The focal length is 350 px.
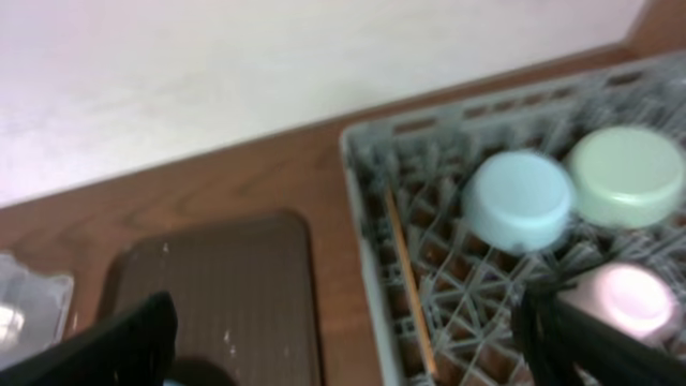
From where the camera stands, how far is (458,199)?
0.47 m

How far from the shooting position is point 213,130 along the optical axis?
0.58 m

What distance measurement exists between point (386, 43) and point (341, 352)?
1.402 ft

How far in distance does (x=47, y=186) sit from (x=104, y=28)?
356mm

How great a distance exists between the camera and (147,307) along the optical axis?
82 mm

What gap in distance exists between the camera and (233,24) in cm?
44.7

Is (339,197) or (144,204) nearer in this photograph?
(339,197)

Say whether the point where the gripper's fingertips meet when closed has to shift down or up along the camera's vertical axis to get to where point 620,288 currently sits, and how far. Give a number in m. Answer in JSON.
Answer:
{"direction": "down", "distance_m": 0.051}

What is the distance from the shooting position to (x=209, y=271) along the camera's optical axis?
49.0cm

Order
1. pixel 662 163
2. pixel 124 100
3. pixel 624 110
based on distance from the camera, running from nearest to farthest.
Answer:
pixel 662 163 < pixel 624 110 < pixel 124 100

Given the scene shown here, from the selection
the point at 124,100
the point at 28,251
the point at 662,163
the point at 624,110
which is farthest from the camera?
the point at 28,251

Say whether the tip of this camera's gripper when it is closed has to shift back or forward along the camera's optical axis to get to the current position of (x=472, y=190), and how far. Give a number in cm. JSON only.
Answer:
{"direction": "forward", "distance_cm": 30.5}

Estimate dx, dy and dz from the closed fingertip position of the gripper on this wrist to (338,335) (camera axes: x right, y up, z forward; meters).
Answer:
(-0.002, -0.138, 0.323)

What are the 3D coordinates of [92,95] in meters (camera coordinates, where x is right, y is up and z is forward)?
(-0.351, 0.136, 0.490)

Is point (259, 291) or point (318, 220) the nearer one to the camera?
point (259, 291)

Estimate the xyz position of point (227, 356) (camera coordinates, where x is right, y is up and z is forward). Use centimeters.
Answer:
(-13.7, -20.2, 42.3)

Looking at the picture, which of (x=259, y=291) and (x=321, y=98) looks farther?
(x=321, y=98)

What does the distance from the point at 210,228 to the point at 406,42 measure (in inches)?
16.05

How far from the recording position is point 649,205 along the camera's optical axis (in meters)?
0.35

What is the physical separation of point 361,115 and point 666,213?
0.42m

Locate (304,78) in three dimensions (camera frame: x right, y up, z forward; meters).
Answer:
(-0.054, 0.174, 0.537)

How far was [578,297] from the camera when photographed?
324 mm

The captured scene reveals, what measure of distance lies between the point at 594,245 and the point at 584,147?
0.11 m

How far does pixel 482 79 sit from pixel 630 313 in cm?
43.0

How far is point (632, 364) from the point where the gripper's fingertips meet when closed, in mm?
62

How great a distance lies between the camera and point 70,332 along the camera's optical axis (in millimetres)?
476

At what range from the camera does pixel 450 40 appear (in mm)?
531
